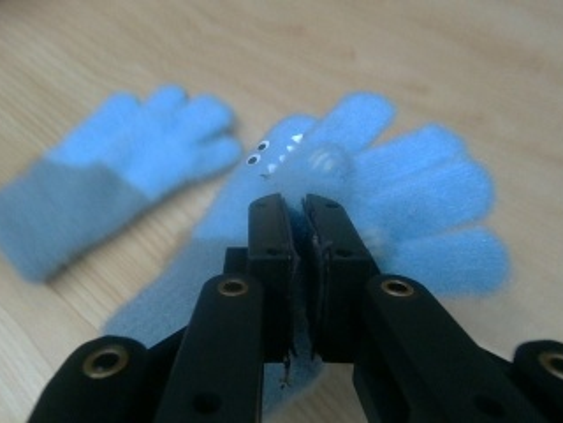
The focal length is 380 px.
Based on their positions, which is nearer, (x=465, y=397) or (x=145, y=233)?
(x=465, y=397)

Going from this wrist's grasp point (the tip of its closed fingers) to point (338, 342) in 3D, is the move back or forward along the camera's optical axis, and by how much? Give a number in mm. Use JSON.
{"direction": "back", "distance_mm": 34}

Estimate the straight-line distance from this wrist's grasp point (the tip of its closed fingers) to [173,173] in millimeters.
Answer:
92

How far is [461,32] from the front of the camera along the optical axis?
26.2 cm

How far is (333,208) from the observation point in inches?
3.87

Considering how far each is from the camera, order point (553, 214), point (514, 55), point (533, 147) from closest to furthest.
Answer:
point (553, 214) → point (533, 147) → point (514, 55)

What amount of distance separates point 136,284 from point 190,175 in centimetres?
5.8

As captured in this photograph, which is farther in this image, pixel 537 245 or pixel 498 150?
pixel 498 150

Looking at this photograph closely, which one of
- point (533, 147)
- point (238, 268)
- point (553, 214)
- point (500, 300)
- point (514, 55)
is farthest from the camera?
point (514, 55)

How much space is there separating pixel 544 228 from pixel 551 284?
2.8 centimetres

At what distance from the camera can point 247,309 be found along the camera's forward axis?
2.61 inches

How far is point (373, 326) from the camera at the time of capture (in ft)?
0.222

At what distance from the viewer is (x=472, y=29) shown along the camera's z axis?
264mm

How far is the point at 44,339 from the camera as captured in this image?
0.154 meters

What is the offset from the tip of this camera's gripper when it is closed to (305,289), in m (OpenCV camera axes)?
(0.005, 0.012, -0.024)

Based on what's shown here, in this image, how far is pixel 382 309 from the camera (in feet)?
0.220

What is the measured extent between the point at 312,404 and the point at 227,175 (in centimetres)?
11.3

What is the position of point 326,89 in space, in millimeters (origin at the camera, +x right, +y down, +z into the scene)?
(27, -74, 232)

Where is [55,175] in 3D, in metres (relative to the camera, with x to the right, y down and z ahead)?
(-0.111, -0.018, 0.179)

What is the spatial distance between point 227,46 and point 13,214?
0.538 ft

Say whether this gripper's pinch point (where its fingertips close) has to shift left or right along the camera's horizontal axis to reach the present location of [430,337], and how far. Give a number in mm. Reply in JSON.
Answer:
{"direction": "right", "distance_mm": 22}

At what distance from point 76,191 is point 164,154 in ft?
0.147

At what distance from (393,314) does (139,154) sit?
0.157m

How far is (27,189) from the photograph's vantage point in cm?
17.1

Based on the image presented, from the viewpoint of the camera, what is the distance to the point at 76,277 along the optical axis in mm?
168

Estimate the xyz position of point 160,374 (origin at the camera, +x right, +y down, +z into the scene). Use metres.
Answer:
(-0.019, 0.026, 0.060)

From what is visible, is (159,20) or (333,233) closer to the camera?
(333,233)
